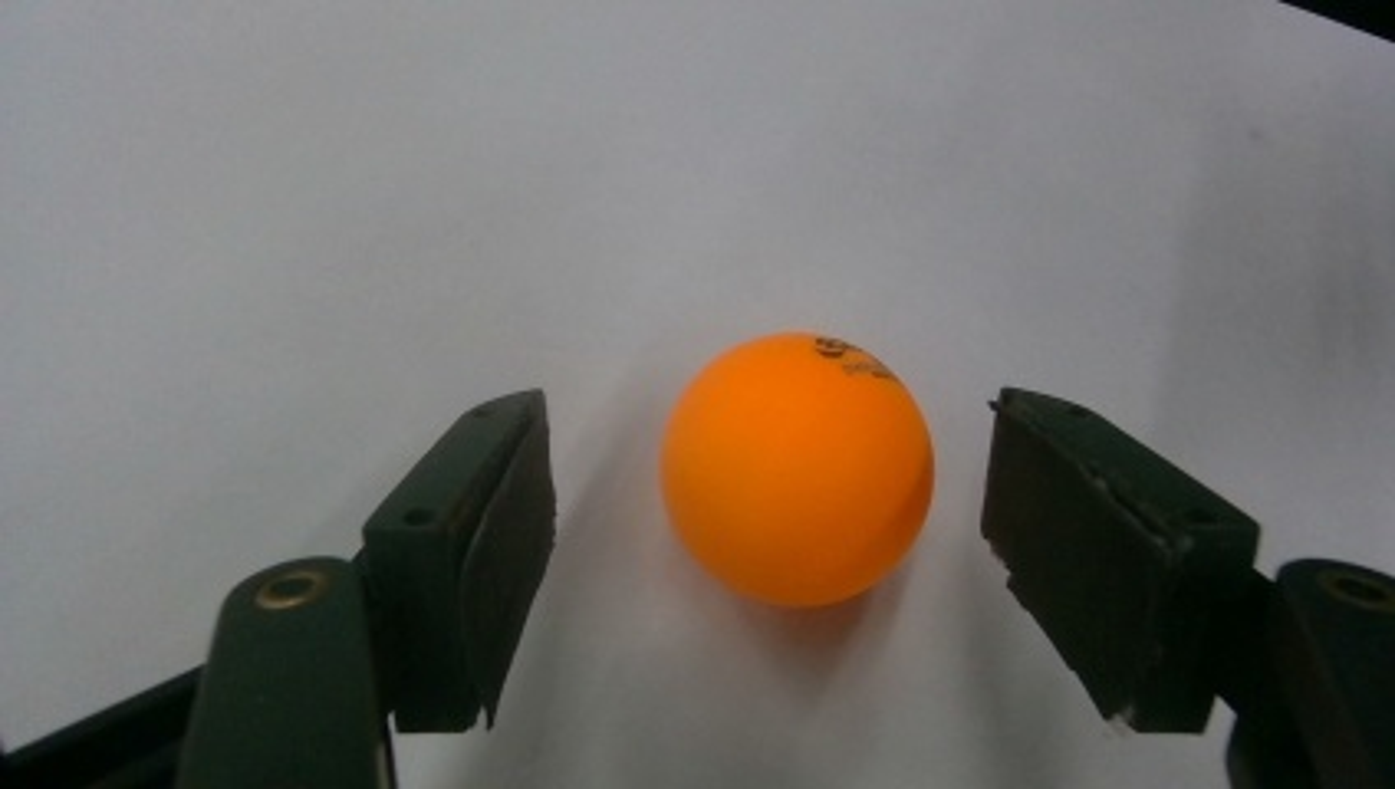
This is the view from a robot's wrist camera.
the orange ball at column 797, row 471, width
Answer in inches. To grasp the orange ball at column 797, row 471, the gripper must open about 1.5 in.
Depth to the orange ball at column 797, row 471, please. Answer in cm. From where the picture was taken, the orange ball at column 797, row 471 is about 9.1 cm away.
